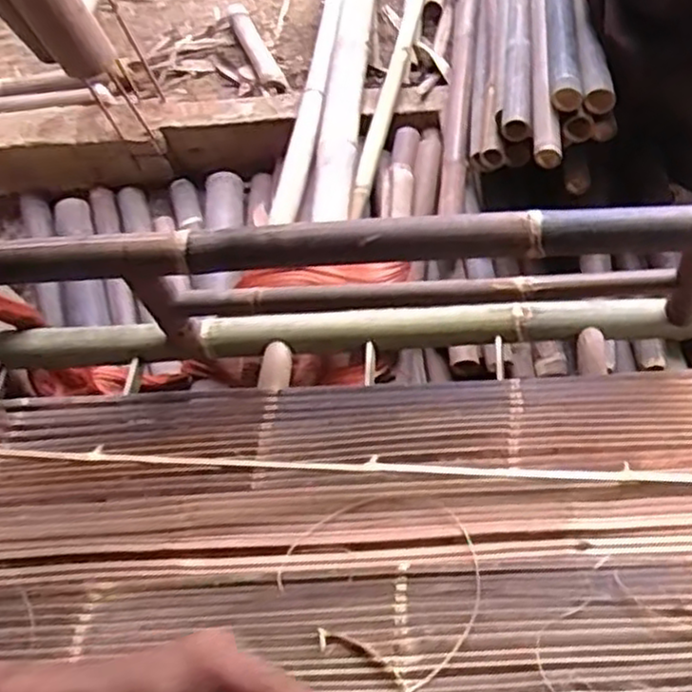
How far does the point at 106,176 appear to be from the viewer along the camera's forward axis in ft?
6.219

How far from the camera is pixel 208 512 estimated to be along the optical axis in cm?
116.2

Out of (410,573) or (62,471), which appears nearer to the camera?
(410,573)

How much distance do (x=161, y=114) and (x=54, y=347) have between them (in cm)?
69.8

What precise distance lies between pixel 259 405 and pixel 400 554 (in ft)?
1.087

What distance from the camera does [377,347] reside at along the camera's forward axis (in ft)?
4.142

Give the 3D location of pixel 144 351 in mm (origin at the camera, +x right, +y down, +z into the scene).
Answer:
(-323, -1, 1339)

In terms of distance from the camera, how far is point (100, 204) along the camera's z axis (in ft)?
6.226

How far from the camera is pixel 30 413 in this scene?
1.333 m

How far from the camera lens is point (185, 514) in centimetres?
116.9

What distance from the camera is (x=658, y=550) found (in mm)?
981

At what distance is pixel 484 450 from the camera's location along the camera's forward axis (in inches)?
43.30

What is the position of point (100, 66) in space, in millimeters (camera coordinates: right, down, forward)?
(-462, -548, 1492)

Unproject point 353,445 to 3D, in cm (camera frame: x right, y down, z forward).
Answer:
(1.9, 14.4, 114.5)

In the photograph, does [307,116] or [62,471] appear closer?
[62,471]

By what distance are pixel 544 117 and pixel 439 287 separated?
0.406 metres

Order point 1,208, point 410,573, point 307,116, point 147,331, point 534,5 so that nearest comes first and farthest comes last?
point 410,573 < point 147,331 < point 534,5 < point 307,116 < point 1,208

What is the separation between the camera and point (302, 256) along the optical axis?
1.059 m

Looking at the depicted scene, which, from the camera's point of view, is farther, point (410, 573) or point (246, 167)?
point (246, 167)

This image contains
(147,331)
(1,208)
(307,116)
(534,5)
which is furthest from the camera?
(1,208)

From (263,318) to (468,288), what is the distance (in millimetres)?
352

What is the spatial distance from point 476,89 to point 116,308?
0.916 m

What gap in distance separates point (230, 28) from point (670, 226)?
1.440 m
